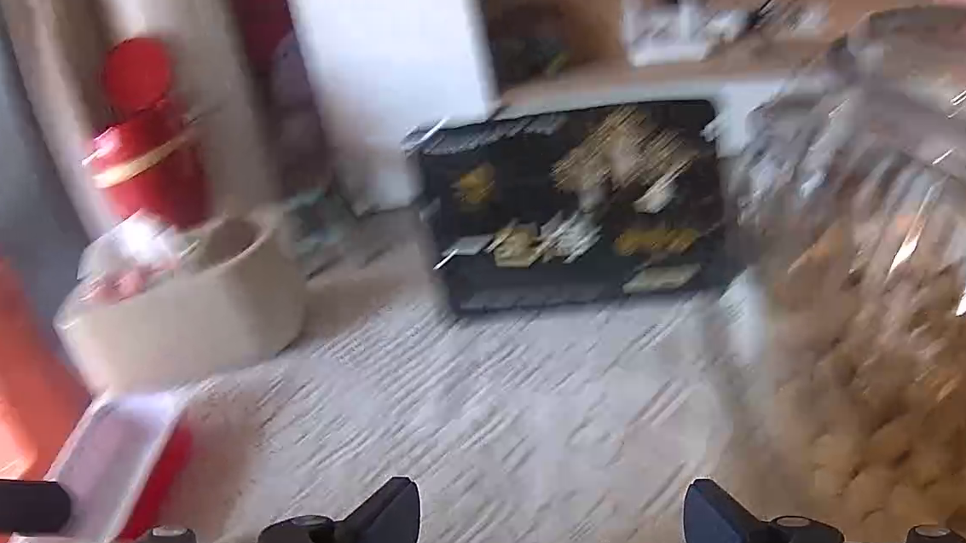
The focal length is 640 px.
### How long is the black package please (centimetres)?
roughly 23.3 cm

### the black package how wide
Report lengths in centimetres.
roughly 15.0 cm

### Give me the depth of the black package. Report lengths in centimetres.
roughly 47.9 cm

